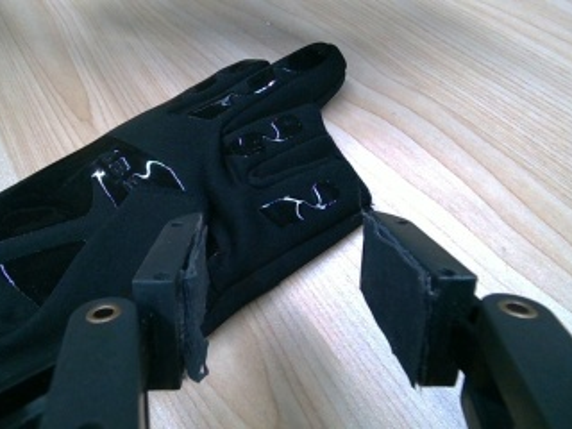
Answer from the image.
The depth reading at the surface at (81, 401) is 4.7 cm.
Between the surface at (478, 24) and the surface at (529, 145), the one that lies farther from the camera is the surface at (478, 24).
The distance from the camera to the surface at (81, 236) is 12.3 cm.
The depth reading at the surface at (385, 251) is 8.7 cm.
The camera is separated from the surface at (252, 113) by 15.9 cm.
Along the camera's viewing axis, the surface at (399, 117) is 18.4 cm out.
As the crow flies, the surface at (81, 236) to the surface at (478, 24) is 23.0 cm.
